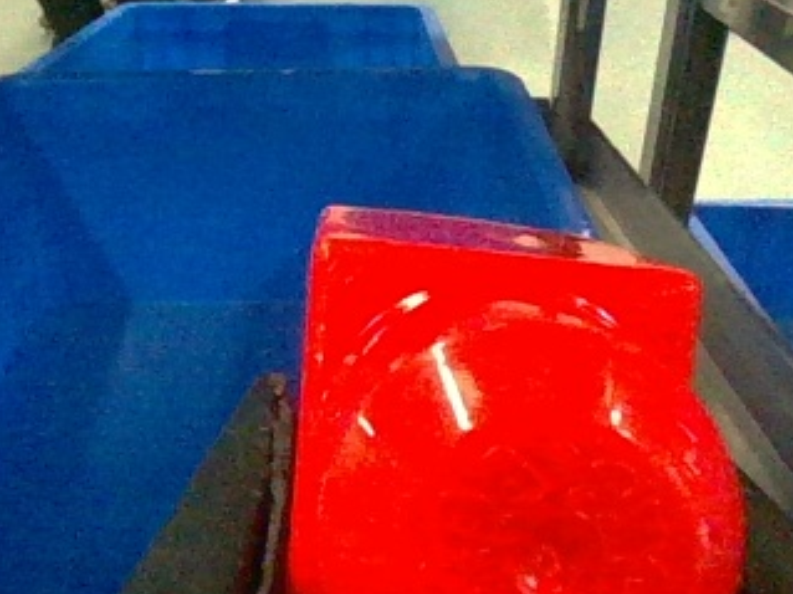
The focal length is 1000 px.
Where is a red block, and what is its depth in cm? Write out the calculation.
Location: (495, 488)
Edge pixels: (293, 458), (742, 492)
Apparent span = √((742 − 293)² + (492 − 458)²) = 450 px
True span ≈ 3.1 cm
Depth = focal length × true span ÷ apparent span = 1000 × 3.1 ÷ 450 = 6.9 cm
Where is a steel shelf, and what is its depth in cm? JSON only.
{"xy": [682, 8], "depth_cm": 100.7}
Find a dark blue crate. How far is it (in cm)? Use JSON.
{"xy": [38, 329], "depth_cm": 64.0}
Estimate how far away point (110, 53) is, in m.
1.006
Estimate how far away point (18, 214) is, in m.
0.623
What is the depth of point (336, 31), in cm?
113.3
